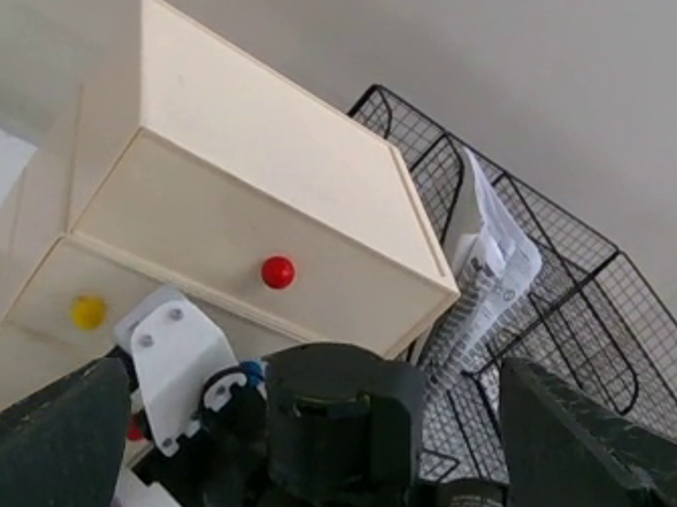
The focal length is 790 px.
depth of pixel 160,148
In camera coordinates, pixel 160,148 has a depth of 395 millimeters.
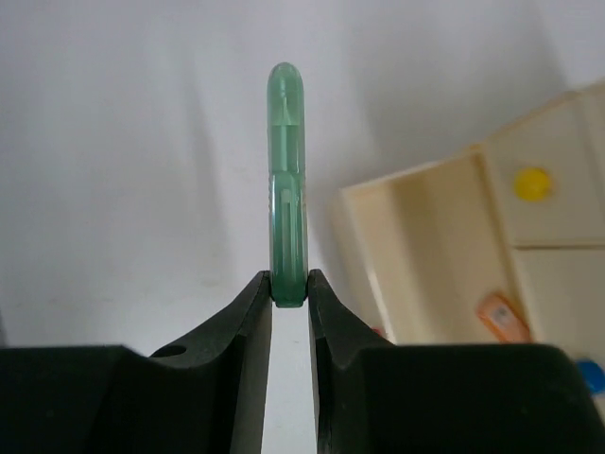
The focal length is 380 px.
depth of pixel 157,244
In camera coordinates, pixel 157,244 has a depth of 299 millimeters.
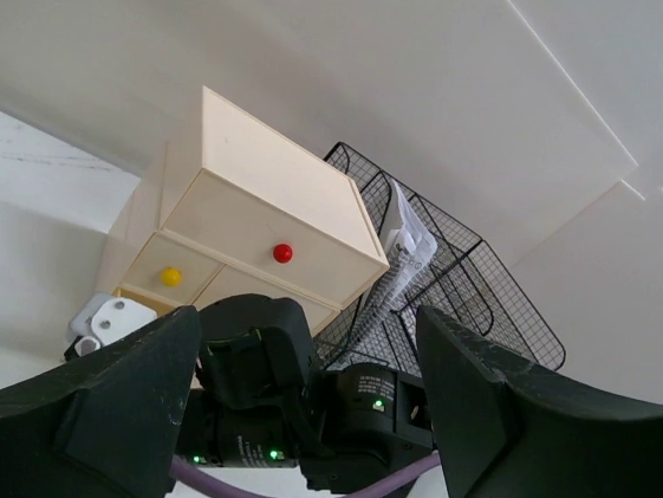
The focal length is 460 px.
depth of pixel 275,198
In camera coordinates, pixel 275,198 has a depth of 434 millimeters.
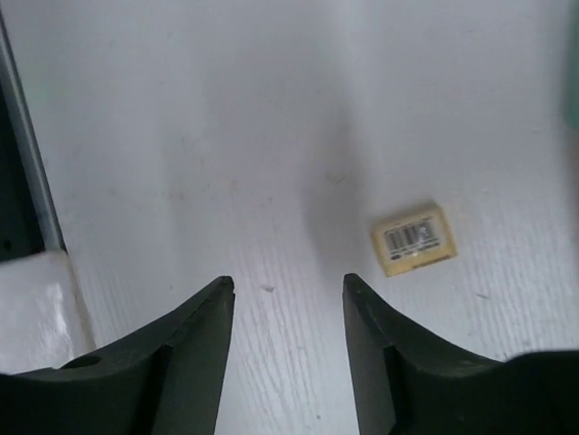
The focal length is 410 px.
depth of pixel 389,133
In camera coordinates, pixel 389,133 has a depth of 181 millimeters.
